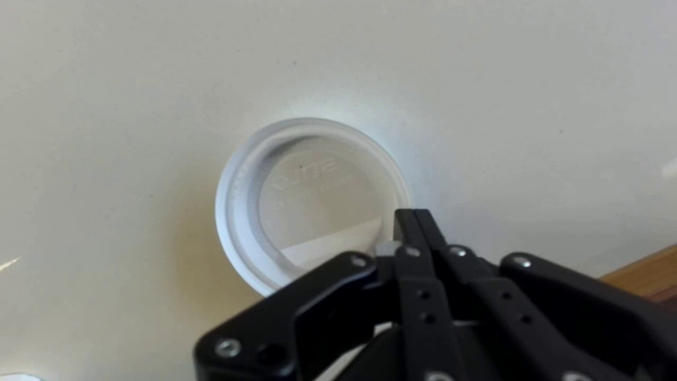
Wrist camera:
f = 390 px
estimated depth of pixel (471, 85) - 18.0 cm
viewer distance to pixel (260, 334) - 8.9 cm
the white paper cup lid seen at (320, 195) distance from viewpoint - 19.7 cm
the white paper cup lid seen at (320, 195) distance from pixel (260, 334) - 11.2 cm
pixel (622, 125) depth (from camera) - 18.6 cm
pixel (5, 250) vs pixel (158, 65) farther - pixel (5, 250)
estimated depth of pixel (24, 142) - 18.8 cm
